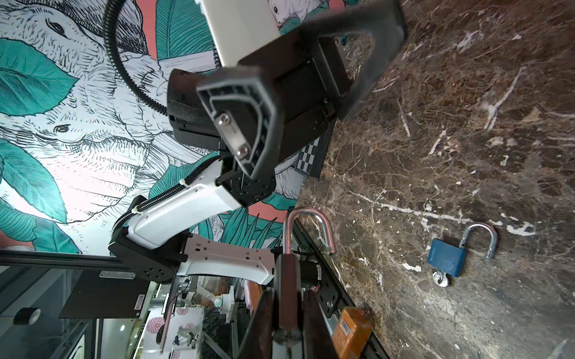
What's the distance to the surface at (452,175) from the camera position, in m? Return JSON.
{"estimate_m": 0.286}
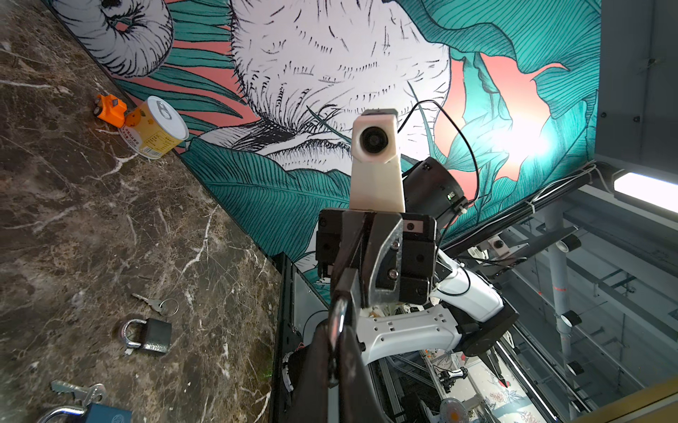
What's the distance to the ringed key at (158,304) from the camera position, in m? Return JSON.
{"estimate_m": 0.292}
